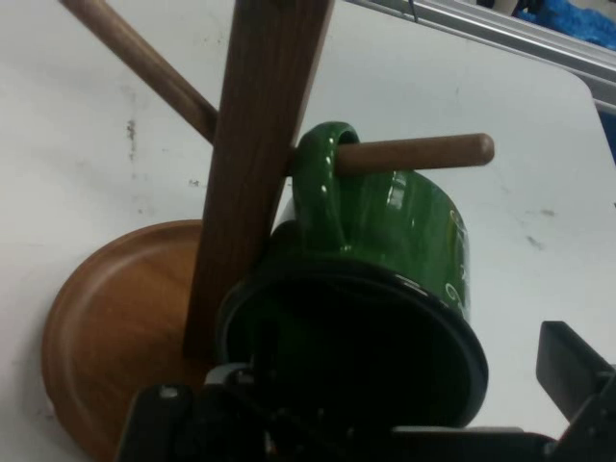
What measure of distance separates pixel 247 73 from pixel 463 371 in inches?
4.35

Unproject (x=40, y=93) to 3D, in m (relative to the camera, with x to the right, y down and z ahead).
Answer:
(-0.180, -0.092, 0.396)

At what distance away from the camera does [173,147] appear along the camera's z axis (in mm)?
393

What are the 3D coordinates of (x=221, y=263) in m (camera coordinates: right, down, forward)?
(-0.032, 0.012, 0.213)

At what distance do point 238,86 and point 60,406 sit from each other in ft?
0.55

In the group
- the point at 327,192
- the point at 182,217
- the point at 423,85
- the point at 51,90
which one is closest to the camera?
the point at 327,192

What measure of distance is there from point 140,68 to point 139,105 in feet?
0.82

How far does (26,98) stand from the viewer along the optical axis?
389 millimetres

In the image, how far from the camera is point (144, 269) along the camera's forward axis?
1.001 ft

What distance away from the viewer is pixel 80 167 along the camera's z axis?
361 millimetres

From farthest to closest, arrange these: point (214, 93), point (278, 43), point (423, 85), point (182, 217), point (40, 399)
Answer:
point (423, 85)
point (214, 93)
point (182, 217)
point (40, 399)
point (278, 43)

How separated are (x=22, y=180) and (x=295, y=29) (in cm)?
26.0

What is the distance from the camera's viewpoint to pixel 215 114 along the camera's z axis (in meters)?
0.18

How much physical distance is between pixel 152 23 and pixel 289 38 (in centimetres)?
38.2

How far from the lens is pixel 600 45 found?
812 millimetres

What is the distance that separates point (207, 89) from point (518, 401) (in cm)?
30.5

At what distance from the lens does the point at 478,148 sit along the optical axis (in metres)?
0.16

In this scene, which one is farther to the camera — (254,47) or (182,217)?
(182,217)

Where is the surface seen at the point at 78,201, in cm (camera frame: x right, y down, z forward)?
(-13.5, -1.7, 34.3)

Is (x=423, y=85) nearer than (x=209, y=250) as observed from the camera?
No

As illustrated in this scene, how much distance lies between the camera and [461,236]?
21.7 centimetres

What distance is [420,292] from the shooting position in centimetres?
17.1

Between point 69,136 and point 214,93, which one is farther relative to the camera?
point 214,93
